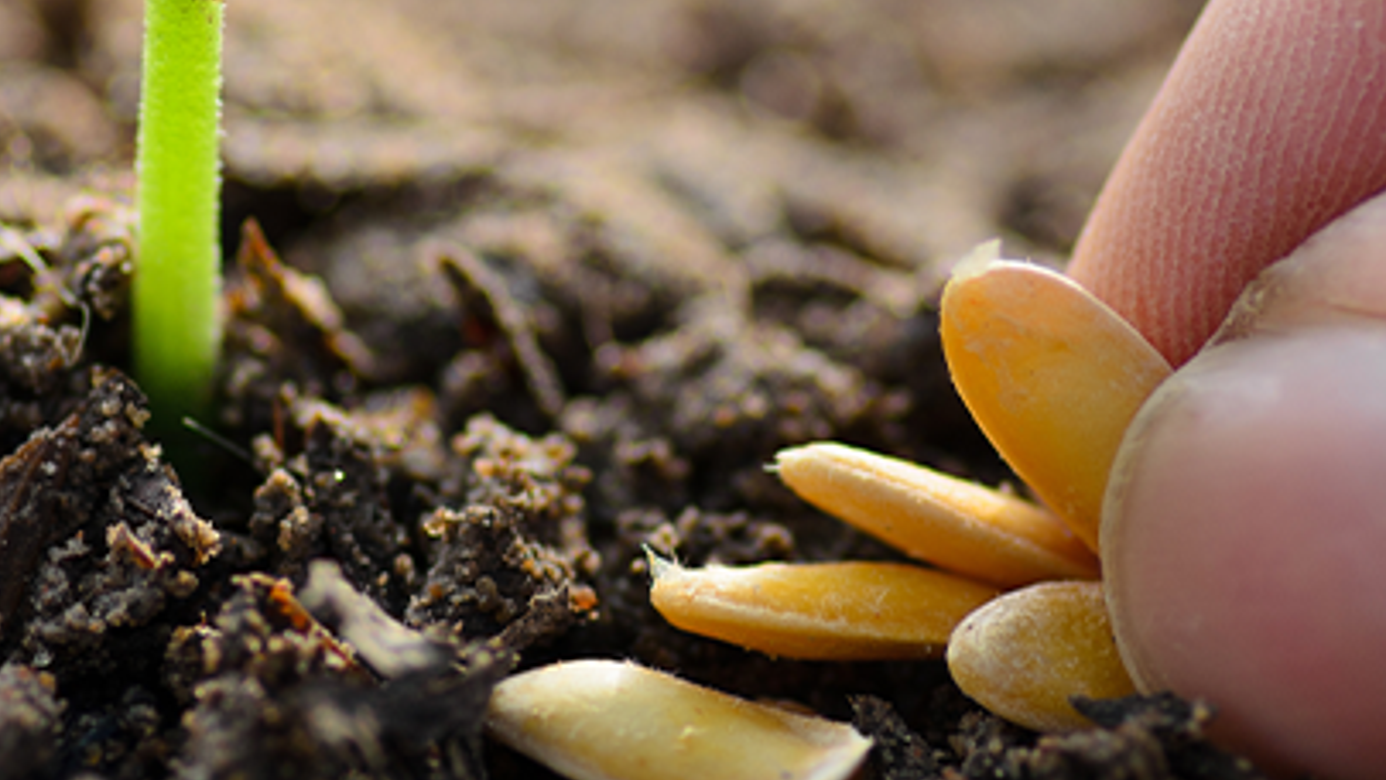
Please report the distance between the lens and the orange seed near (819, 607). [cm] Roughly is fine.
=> approximately 9 cm
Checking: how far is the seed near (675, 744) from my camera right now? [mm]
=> approximately 80 mm
